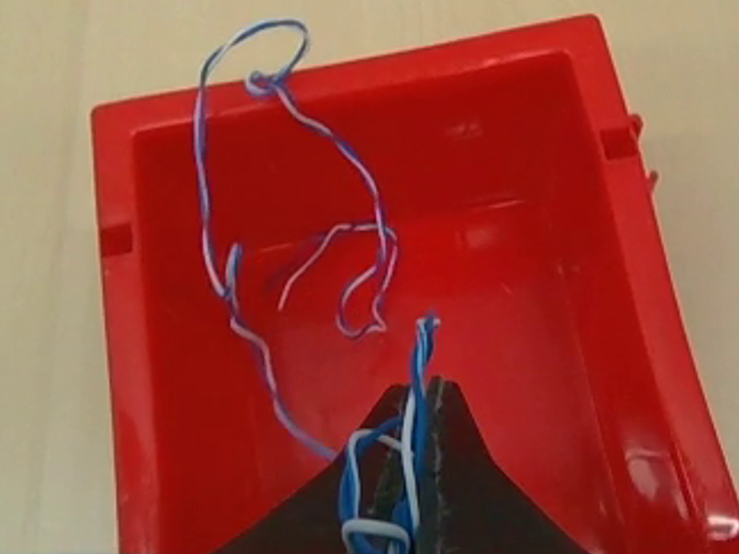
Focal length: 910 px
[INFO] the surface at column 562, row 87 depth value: 0.211 meters.
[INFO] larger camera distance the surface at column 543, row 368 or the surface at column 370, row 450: The surface at column 543, row 368.
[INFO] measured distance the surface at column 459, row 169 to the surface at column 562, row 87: 0.044 meters.
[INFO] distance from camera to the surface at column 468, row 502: 0.092 meters.
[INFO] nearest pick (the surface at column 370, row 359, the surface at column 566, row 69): The surface at column 566, row 69.
